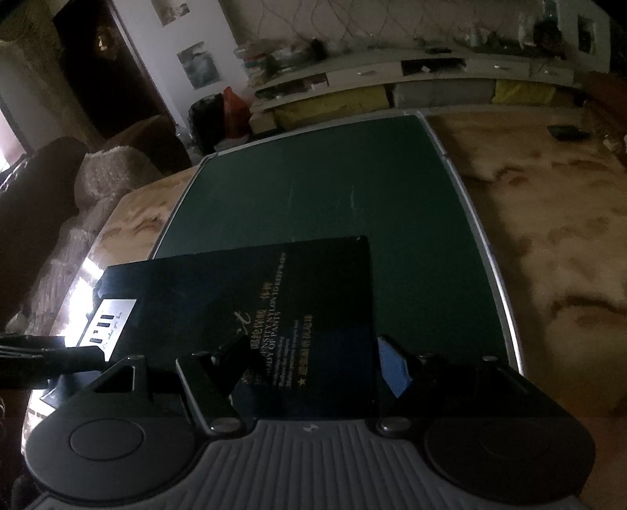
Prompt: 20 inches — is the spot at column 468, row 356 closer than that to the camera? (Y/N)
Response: Y

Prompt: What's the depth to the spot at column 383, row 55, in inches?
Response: I'd say 55.9 inches.

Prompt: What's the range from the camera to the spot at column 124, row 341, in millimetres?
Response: 169 millimetres.

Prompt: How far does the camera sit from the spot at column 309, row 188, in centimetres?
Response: The spot at column 309, row 188 sits about 48.5 centimetres away.

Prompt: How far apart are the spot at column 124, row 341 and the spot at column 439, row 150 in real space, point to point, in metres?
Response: Around 0.532 metres, point to point.

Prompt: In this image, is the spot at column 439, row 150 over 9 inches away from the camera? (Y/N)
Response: Y

